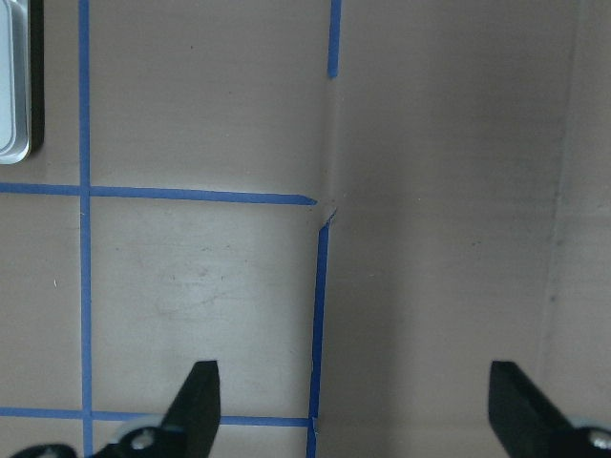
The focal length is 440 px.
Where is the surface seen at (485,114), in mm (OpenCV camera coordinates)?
(177, -117, 442)

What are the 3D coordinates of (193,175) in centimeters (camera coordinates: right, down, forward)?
(-11.4, -5.5, 44.0)

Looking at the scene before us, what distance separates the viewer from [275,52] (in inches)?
16.90

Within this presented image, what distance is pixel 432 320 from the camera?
1.517 feet

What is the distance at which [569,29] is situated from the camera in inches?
17.14

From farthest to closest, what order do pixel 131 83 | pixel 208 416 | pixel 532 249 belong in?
pixel 532 249
pixel 131 83
pixel 208 416

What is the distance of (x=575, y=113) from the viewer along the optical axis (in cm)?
44.5

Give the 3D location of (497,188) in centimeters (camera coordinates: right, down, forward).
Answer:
(19.3, -4.3, 45.0)

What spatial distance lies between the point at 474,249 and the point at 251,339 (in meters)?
0.247

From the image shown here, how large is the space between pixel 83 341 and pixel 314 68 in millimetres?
362

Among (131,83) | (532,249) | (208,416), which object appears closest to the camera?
(208,416)

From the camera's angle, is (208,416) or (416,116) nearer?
(208,416)

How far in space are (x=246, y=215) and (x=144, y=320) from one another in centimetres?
15.1

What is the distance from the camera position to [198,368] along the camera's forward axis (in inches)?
5.61

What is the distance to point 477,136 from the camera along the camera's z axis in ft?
1.457

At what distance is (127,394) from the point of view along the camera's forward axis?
1.514 feet

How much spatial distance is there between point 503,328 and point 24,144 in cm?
50.5

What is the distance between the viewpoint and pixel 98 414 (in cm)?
46.3

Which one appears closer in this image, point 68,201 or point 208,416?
point 208,416

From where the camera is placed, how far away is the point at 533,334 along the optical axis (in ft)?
1.532

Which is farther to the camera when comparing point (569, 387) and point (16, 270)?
point (569, 387)

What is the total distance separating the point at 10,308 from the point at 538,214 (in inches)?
21.54

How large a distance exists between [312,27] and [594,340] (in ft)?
1.432
